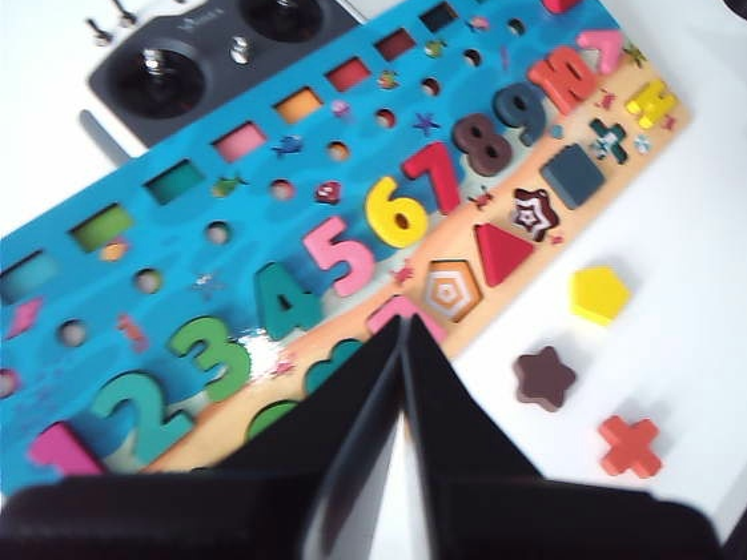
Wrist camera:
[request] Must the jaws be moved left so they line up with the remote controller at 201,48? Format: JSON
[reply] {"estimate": true}
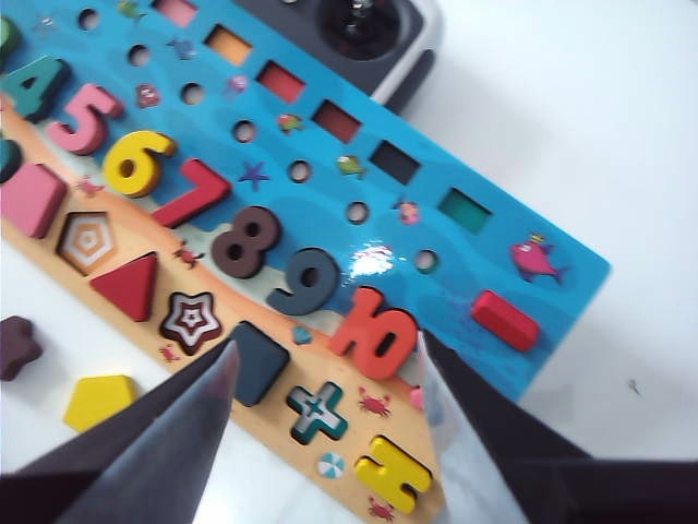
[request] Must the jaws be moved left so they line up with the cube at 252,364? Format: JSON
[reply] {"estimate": true}
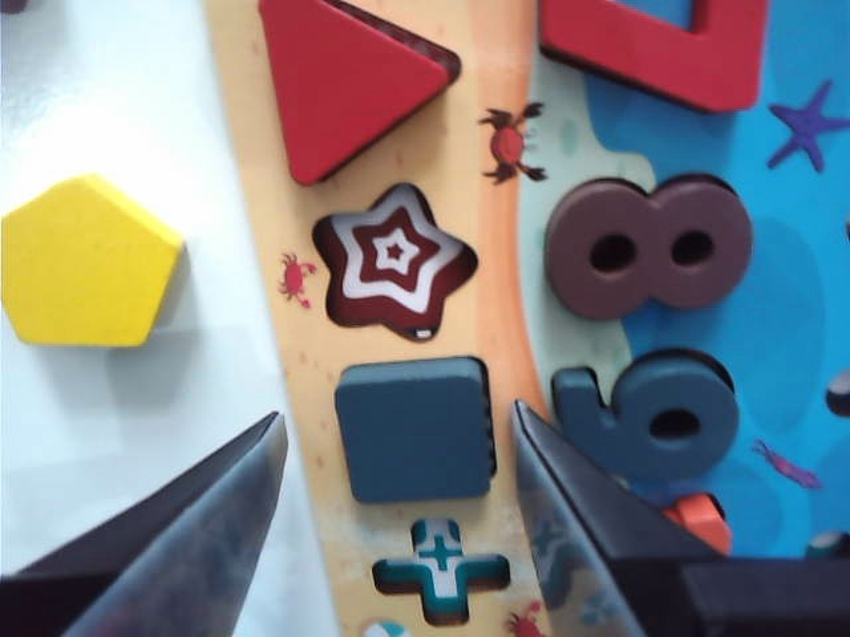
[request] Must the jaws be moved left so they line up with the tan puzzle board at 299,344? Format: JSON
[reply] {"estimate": true}
